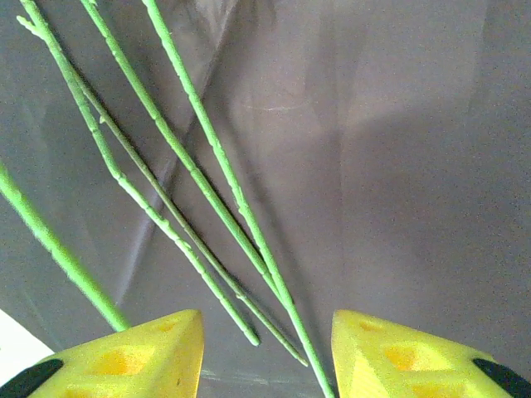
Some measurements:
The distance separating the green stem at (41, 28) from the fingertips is 22.8 cm.
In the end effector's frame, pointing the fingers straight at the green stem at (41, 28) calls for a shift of 14.0 cm left and 8.3 cm up.
